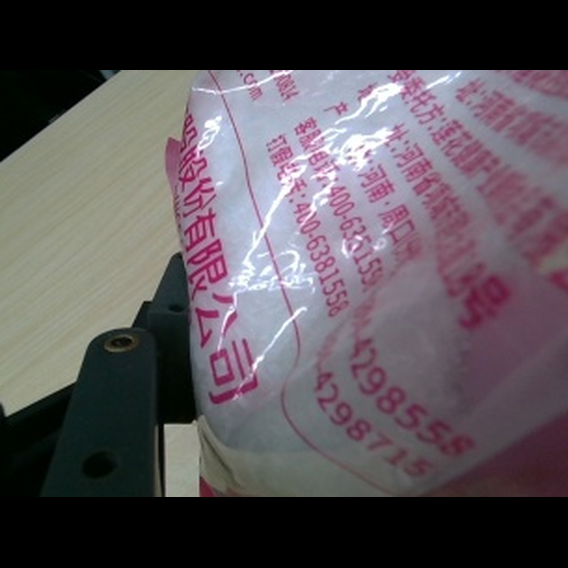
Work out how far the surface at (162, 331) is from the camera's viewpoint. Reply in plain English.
It's 8.4 centimeters away.
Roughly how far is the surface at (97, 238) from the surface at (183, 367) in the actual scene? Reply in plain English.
Best guess: 22.6 centimeters.
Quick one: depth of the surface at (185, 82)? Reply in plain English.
35.9 centimeters, roughly.
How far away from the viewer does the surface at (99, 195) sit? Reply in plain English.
Maybe 30.4 centimeters.
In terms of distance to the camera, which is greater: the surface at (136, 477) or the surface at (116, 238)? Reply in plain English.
The surface at (116, 238) is farther.
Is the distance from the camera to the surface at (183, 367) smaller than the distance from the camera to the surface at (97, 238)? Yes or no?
Yes.
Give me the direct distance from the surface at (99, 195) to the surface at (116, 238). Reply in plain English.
~6.2 centimeters
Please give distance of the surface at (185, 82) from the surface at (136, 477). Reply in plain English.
About 38.1 centimeters apart.
